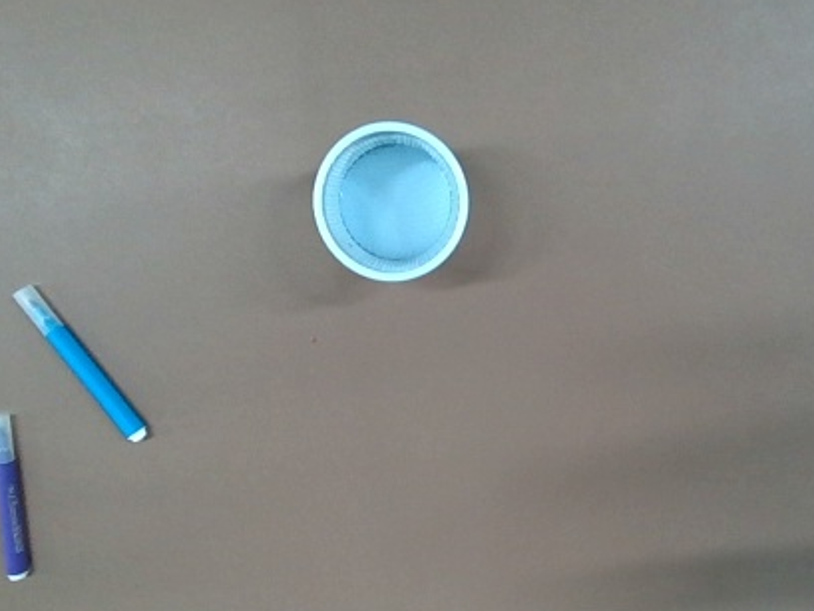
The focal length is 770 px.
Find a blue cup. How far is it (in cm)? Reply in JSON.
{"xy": [391, 190], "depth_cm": 53.2}
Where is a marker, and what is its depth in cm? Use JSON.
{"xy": [60, 335], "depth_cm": 54.6}
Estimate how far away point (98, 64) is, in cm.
50.8
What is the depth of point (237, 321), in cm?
55.6
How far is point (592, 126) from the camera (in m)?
0.53
